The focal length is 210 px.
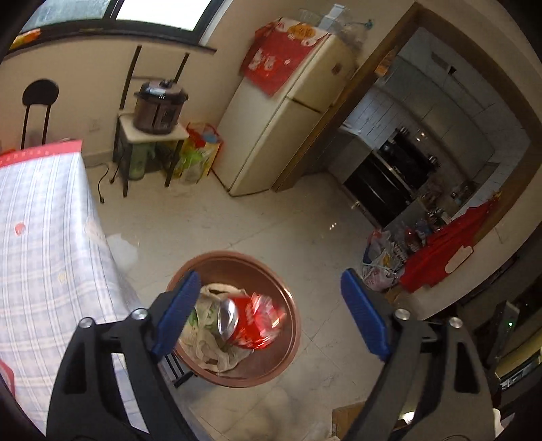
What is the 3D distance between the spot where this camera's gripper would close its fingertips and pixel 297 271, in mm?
1397

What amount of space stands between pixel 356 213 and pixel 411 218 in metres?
0.807

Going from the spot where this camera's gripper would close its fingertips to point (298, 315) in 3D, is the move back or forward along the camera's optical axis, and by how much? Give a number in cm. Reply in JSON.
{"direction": "forward", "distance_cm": 25.6}

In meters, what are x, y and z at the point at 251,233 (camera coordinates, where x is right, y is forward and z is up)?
(-0.143, 1.478, -0.114)

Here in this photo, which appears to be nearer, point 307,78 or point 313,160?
point 307,78

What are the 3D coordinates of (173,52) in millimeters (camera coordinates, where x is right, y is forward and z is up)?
(-600, 874, 1010)

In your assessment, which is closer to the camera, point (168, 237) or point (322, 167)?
point (168, 237)

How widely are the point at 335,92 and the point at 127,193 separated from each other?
1587 mm

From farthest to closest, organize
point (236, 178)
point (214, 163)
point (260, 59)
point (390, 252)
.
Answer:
point (390, 252) → point (214, 163) → point (236, 178) → point (260, 59)

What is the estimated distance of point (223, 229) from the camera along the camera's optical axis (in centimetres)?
137.0

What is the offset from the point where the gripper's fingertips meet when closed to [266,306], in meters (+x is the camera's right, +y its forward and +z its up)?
(-0.010, 0.284, -0.153)

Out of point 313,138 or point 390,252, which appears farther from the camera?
point 390,252

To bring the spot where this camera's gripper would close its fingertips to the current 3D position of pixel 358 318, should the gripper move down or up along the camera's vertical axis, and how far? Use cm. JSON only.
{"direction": "down", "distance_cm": 1.8}

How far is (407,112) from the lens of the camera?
244.8cm

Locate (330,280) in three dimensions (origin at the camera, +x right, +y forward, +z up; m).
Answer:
(0.475, 1.579, -0.505)

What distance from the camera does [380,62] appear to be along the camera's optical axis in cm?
113.9

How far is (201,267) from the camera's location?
0.372 metres

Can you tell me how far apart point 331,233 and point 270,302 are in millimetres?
1749

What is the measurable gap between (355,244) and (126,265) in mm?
2140

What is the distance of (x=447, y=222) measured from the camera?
61.98 inches

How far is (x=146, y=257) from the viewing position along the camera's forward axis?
94.3 centimetres

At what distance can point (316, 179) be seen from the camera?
274.6 cm

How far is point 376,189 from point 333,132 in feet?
4.524

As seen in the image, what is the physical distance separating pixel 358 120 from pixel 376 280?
2.600m

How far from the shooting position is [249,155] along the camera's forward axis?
1.389 meters

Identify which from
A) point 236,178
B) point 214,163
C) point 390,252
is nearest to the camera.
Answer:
point 236,178

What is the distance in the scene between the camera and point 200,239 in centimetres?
121.3
